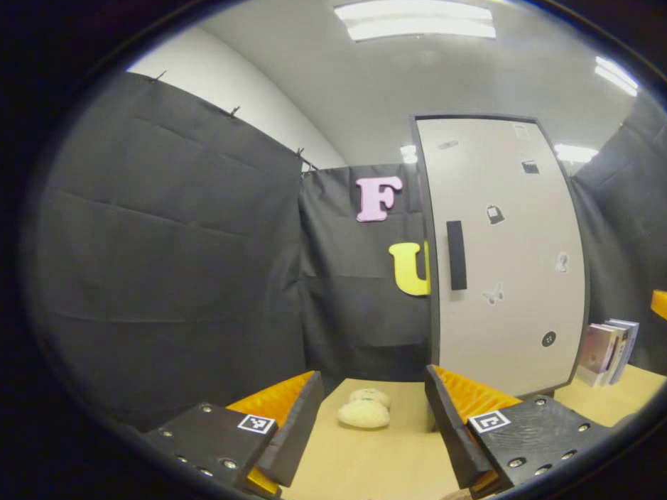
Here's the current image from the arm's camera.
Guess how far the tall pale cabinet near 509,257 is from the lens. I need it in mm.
The camera sees the tall pale cabinet near 509,257 at a depth of 370 millimetres.
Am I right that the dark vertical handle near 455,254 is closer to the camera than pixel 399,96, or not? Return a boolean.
true
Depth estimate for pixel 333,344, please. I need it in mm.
The estimated depth of pixel 333,344 from the camera is 1120 millimetres.
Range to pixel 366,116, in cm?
Seen from the camera, pixel 366,116 lies at a depth of 251.8 centimetres.
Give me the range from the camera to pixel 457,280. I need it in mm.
Pixel 457,280 lies at roughly 379 millimetres from the camera.
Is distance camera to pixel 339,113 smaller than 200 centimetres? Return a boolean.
false
